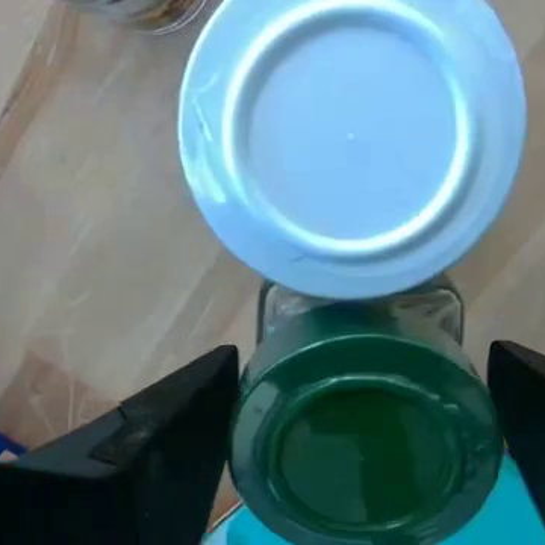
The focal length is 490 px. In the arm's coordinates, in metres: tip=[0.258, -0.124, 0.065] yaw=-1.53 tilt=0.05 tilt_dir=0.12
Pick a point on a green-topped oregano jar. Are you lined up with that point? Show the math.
Green-topped oregano jar: at (365, 439)
Where the gripper would land: (358, 361)
Offset right in the image ≈ -0.001 m
Offset up in the image ≈ 0.002 m
Image right, in the arm's axes = (cos(yaw), sin(yaw)) = (cos(-1.53), sin(-1.53)) = (0.041, -0.999)
Image up, in the arm's axes = (-sin(yaw), cos(yaw)) = (0.999, 0.041)
Move = offset right · image right + offset up · image up = -0.001 · (0.041, -0.999) + 0.002 · (0.999, 0.041) = (0.002, 0.001) m
Target = tip + move = (0.258, -0.124) + (0.002, 0.001) = (0.260, -0.123) m
Length of the move = √(0.002² + 0.001²) = 0.002 m
Lined up (within 0.02 m)? 0.002 < 0.02, so yes
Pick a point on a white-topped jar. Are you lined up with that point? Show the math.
White-topped jar: at (353, 144)
Where the gripper would land: (358, 361)
Offset right in the image ≈ -0.004 m
Offset up in the image ≈ 0.048 m
Image right, in the arm's axes = (cos(yaw), sin(yaw)) = (cos(-1.53), sin(-1.53)) = (0.041, -0.999)
Image up, in the arm's axes = (-sin(yaw), cos(yaw)) = (0.999, 0.041)
Move = offset right · image right + offset up · image up = -0.004 · (0.041, -0.999) + 0.048 · (0.999, 0.041) = (0.048, 0.006) m
Target = tip + move = (0.258, -0.124) + (0.048, 0.006) = (0.306, -0.118) m
Length of the move = √(0.048² + 0.006²) = 0.048 m
Lined up (within 0.02 m)? 0.048 ≥ 0.02, so no
